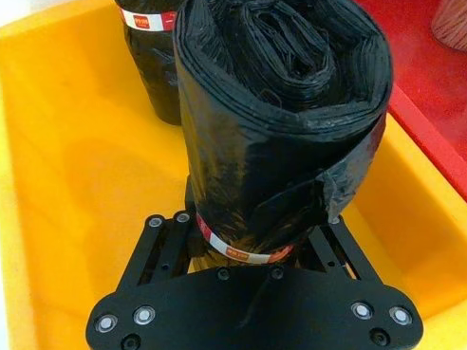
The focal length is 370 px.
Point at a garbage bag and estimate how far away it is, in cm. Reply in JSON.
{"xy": [284, 62], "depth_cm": 8.7}
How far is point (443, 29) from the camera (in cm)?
28.2
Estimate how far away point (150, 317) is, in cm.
9.7
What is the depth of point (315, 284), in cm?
10.5
